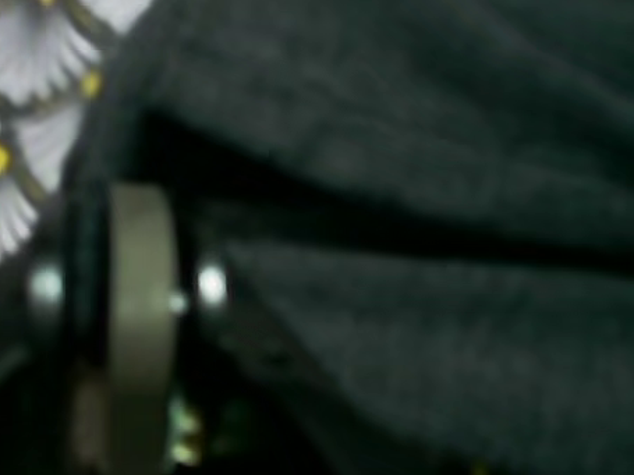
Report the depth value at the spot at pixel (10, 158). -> around 166 millimeters
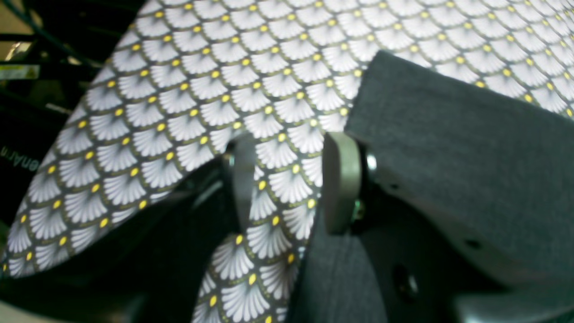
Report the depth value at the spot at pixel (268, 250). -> around 165 millimeters
